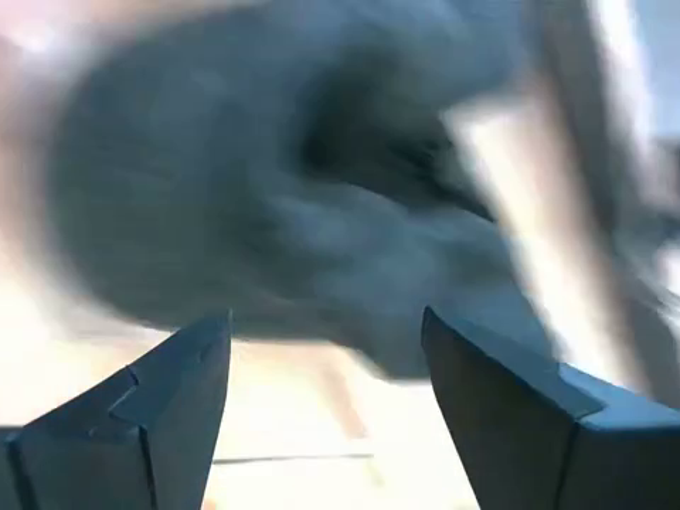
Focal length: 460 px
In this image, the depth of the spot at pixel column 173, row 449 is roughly 6 centimetres.
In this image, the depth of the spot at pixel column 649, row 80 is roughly 22 centimetres.
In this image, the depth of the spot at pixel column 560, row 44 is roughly 21 centimetres.
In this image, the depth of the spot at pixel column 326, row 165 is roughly 20 centimetres.
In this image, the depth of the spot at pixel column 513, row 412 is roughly 8 centimetres.
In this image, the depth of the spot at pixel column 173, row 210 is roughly 20 centimetres.
